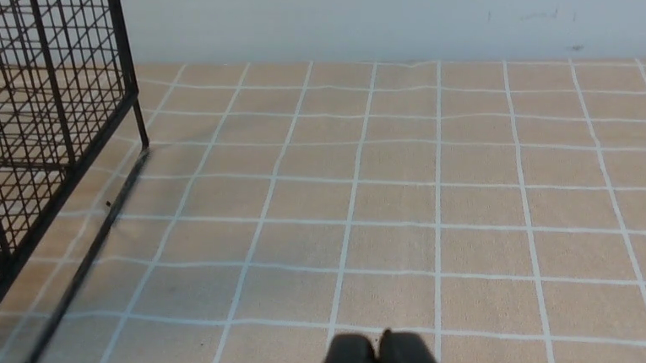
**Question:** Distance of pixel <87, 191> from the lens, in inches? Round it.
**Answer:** 18 inches

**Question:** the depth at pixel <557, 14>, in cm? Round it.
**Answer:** 59 centimeters

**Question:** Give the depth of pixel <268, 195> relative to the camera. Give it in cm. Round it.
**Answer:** 45 centimeters

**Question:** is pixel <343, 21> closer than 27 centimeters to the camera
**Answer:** no

